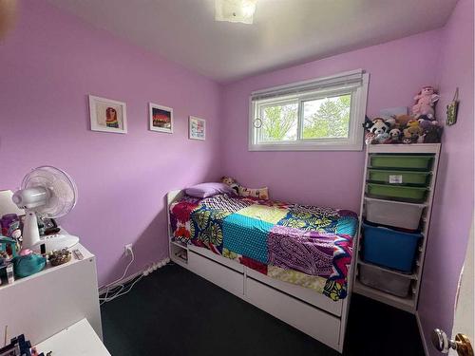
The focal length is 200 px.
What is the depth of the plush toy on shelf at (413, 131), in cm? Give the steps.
Endpoints: (413, 119), (413, 143)
Physical size ≈ 18.8 cm
Size in the image = 143 - 119 = 24 px
Depth = focal length × physical size / size in the image = 200 × 18.8 / 24 = 156.7 cm
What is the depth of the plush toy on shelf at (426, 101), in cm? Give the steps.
Endpoints: (427, 85), (427, 119)
Physical size ≈ 27.3 cm
Size in the image = 119 - 85 = 34 px
Depth = focal length × physical size / size in the image = 200 × 27.3 / 34 = 160.6 cm
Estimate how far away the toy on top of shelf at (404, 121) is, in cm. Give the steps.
Endpoints: (394, 119), (414, 119)
Physical size ≈ 17.3 cm
Size in the image = 414 - 394 = 20 px
Depth = focal length × physical size / size in the image = 200 × 17.3 / 20 = 173.0 cm
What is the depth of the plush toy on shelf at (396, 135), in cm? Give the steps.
Endpoints: (395, 128), (395, 143)
Physical size ≈ 12.6 cm
Size in the image = 143 - 128 = 15 px
Depth = focal length × physical size / size in the image = 200 × 12.6 / 15 = 168.0 cm
